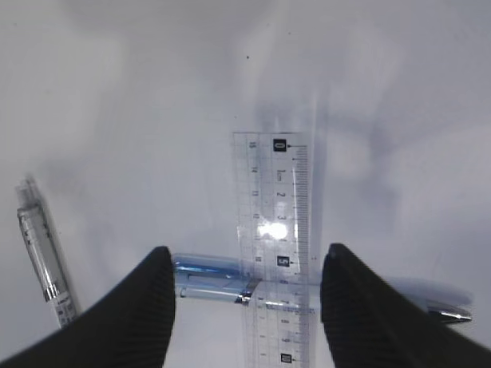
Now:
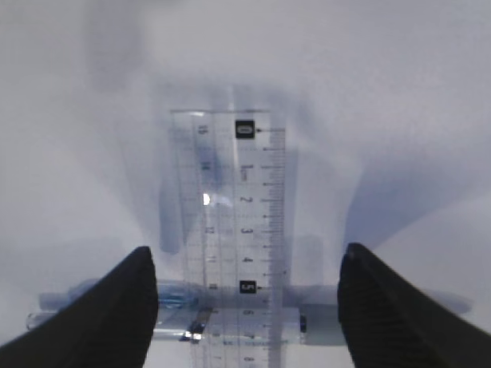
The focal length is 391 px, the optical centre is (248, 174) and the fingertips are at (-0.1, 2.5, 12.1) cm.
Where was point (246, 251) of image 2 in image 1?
[281, 233]
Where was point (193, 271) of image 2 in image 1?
[244, 246]
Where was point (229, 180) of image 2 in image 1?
[269, 180]
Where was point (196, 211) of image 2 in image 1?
[247, 201]
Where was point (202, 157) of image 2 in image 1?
[252, 164]
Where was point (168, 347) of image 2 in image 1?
[226, 310]
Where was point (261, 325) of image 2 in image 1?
[293, 293]
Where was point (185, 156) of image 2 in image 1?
[241, 163]
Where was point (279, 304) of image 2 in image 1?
[306, 277]
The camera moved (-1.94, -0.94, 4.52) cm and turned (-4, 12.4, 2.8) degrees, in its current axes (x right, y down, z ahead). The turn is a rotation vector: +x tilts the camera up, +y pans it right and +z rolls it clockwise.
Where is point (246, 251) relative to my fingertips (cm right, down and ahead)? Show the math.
Same point in image 1: (281, 233)
Lens distortion: small
With the camera's turn undone = (281, 233) rotated by (4, -12.4, -2.8) degrees = (198, 206)
Disparity in x = 198 − 246 = -48 px
Pixels from centre = 198 − 248 = -50 px
Depth = (focal length × move right − pixels from centre × move ahead) ÷ disparity = (391 × (-1.94) − (-50) × 4.52) ÷ (-48) = (-758.54 − (-226)) ÷ (-48) = -532.54 ÷ (-48) = 11.1 cm
Right of the camera = (x − centre x) × depth ÷ focal length = (246 − 248) × 11.1 ÷ 391 = -0.1 cm
Down from the camera = (y − centre y) × depth ÷ focal length = (251 − 174) × 11.1 ÷ 391 = 2.2 cm
From the fingertips = (right, down, depth) − fingertips = (-0.1, 2.2, 11.1) − (-0.1, 2.5, 12.1) = (0.0, -0.3, -1.0) cm
Is that point where the fingertips would close? yes
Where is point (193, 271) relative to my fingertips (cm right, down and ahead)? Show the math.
Same point in image 1: (244, 246)
Lens distortion: small
With the camera's turn undone = (244, 246) rotated by (4, -12.4, -2.8) degrees = (161, 222)
Disparity in y = 222 − 271 = -49 px
Pixels from centre = 222 − 174 = 48 px
Depth = (focal length × move down − pixels from centre × move ahead) ÷ disparity = (391 × (-0.94) − 48 × 4.52) ÷ (-49) = (-367.54 − 216.96) ÷ (-49) = -584.5 ÷ (-49) = 11.9 cm
Right of the camera = (x − centre x) × depth ÷ focal length = (193 − 248) × 11.9 ÷ 391 = -1.7 cm
Down from the camera = (y − centre y) × depth ÷ focal length = (271 − 174) × 11.9 ÷ 391 = 3.0 cm
From the fingertips = (right, down, depth) − fingertips = (-1.7, 3.0, 11.9) − (-0.1, 2.5, 12.1) = (-1.6, 0.5, -0.2) cm
Is that point where the fingertips would close? yes
